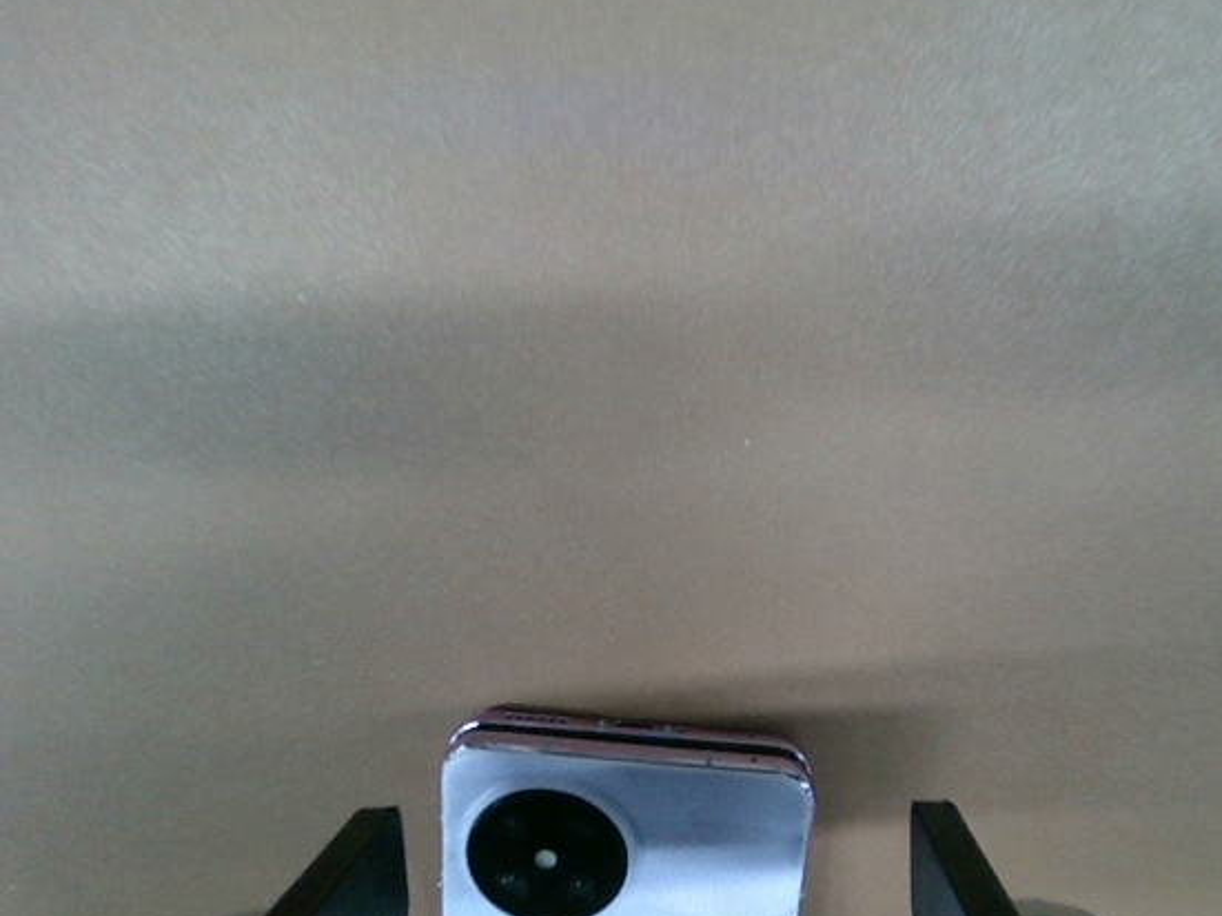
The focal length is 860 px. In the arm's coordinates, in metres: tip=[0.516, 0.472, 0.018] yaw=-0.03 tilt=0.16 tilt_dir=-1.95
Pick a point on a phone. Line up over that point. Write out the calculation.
Phone: at (628, 857)
Spot straight below the gripper: (658, 819)
Offset right in the picture ≈ -0.006 m
Offset up in the picture ≈ -0.008 m
Picture right, in the arm's axes = (cos(yaw), sin(yaw)) = (cos(-0.03), sin(-0.03)) = (1.000, -0.030)
Picture up, in the arm's axes = (-sin(yaw), cos(yaw)) = (0.030, 1.000)
Move = offset right × picture right + offset up × picture up = -0.006 × (1.000, -0.030) + (-0.008) × (0.030, 1.000) = (-0.006, -0.008) m
Goal = tip + move = (0.516, 0.472) + (-0.006, -0.008) = (0.510, 0.464) m
Distance to move = √((-0.006)² + (-0.008)²) = 0.010 m
Already lined up (within 0.02 m)? 0.010 < 0.02, so yes
